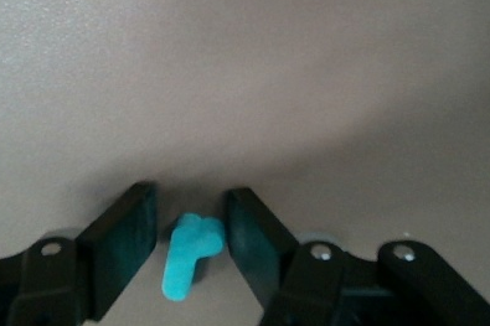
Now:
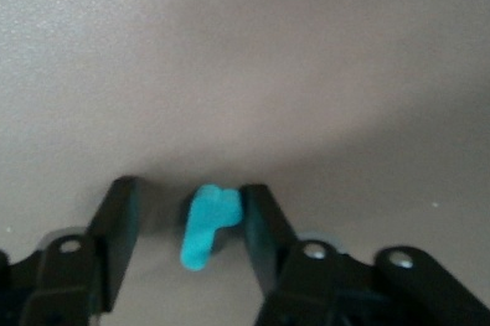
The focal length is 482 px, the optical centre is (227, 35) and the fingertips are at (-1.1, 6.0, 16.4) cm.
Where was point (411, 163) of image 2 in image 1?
[394, 166]
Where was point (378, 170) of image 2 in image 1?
[363, 176]
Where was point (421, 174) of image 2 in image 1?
[403, 177]
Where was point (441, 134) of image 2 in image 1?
[422, 136]
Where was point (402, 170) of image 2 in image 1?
[385, 174]
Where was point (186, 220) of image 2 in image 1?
[167, 249]
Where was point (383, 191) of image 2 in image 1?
[368, 197]
